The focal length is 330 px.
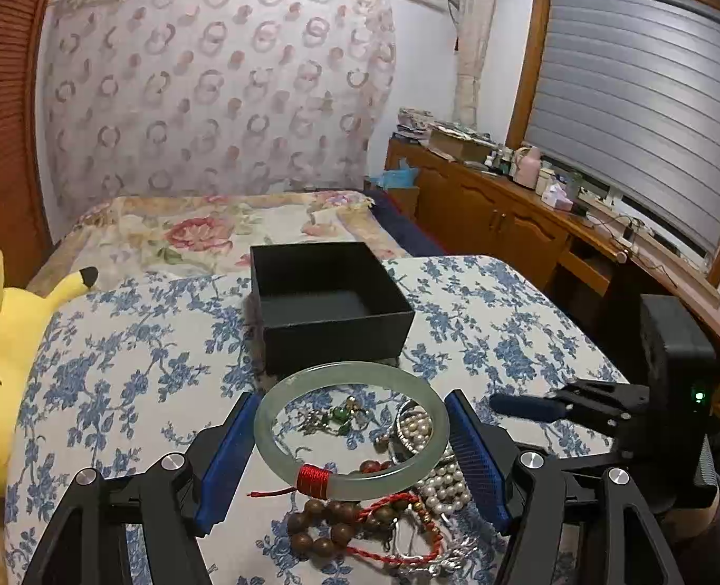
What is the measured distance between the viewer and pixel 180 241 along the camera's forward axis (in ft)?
3.185

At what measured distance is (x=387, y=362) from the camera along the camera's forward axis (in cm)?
29.8

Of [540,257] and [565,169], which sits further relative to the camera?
[565,169]

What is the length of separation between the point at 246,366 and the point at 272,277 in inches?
4.31

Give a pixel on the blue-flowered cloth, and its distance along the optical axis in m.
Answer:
[141,356], 0.246 m

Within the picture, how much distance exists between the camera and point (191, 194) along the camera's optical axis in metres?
1.844

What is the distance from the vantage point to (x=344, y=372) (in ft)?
0.440

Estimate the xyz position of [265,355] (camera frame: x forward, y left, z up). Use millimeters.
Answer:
(245, 75, -49)

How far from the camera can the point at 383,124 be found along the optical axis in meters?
2.152

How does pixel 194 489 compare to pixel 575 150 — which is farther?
pixel 575 150

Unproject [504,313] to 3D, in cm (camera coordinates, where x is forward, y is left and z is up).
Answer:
(40.5, -19.4, -2.5)

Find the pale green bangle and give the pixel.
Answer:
(353, 429)

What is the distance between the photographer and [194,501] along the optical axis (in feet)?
0.190

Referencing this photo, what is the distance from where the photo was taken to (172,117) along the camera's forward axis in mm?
1511

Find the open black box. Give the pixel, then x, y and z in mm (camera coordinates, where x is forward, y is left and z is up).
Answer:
[329, 304], at (356, 33, -13)

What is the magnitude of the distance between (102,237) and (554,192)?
1904mm

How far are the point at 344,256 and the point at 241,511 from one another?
0.900 feet

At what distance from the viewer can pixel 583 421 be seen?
0.174 meters

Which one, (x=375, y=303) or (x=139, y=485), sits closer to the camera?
(x=139, y=485)

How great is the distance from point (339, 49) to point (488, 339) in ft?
6.947
